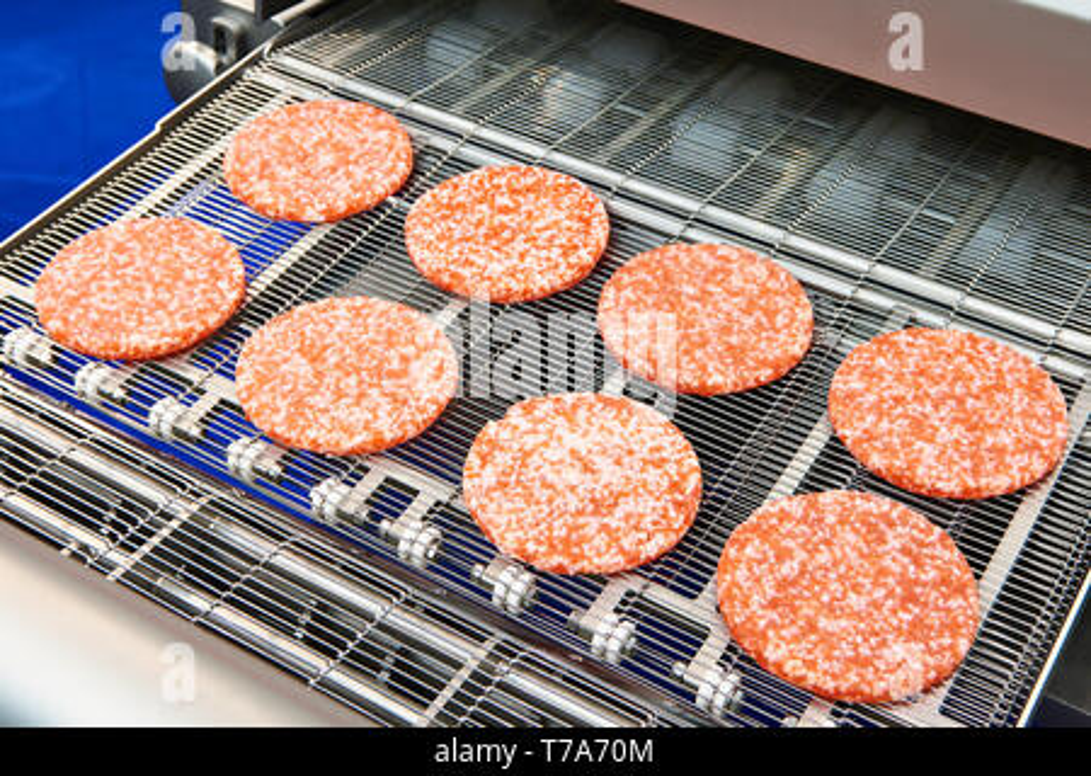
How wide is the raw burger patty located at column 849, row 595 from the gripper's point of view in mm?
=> approx. 108 mm
